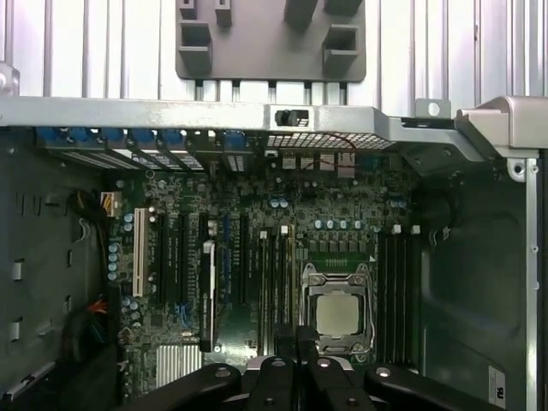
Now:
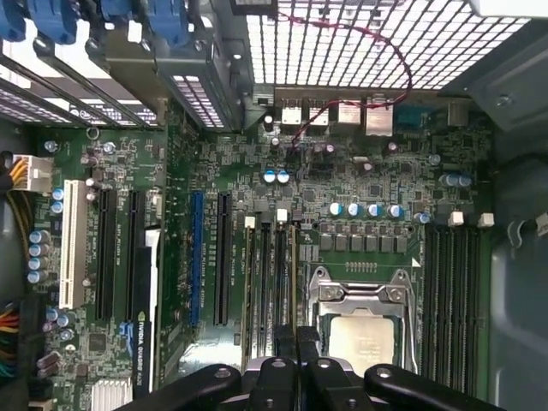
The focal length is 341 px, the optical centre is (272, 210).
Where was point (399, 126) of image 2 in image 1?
[359, 167]
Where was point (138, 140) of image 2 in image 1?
[181, 179]
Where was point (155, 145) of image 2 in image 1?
[194, 182]
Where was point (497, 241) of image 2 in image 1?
[424, 242]
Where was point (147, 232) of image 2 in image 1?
[204, 243]
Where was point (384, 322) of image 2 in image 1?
[352, 298]
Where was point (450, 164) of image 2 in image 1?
[393, 192]
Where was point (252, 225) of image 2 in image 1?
[265, 237]
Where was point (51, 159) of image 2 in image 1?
[120, 192]
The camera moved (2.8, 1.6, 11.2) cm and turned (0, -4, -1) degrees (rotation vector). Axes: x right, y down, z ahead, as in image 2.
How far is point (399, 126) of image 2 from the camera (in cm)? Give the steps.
In image 1: (359, 167)
Lens distortion: small
With the camera's turn undone = (359, 167) rotated by (0, 4, 1) degrees = (386, 168)
Shift in y = 168 - 126 = 42 px
Pixels from centre = 168 - 210 = -42 px
Depth = (focal length * move down - pixels from centre * move ahead) / shift = (341 * 1.6 - (-42) * 11.2) / 42 = (545.6 - (-470.4)) / 42 = 1016 / 42 = 24.2 cm
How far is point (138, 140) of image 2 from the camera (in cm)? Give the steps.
In image 1: (181, 179)
Lens distortion: small
With the camera's turn undone = (181, 179) rotated by (0, 4, 1) degrees = (207, 178)
Shift in x = 207 - 138 = 69 px
Pixels from centre = 207 - 272 = -65 px
Depth = (focal length * move right - pixels from centre * move ahead) / shift = (341 * 2.8 - (-65) * 11.2) / 69 = (954.8 - (-728)) / 69 = 1682.8 / 69 = 24.4 cm
